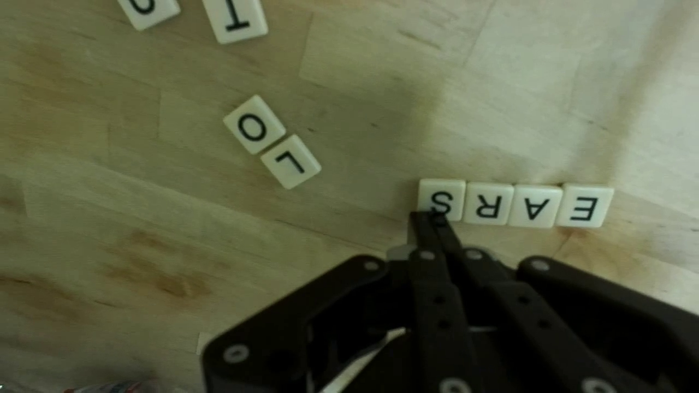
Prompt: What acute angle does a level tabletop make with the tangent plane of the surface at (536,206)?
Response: Around 2 degrees

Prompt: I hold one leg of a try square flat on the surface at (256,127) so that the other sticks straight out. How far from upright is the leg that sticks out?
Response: Around 1 degree

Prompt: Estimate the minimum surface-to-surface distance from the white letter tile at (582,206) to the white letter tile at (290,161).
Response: Around 10 cm

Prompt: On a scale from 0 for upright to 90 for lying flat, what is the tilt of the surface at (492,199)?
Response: Around 87 degrees

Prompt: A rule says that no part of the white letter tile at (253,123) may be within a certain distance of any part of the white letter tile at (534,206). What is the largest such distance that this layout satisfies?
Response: Around 9 cm

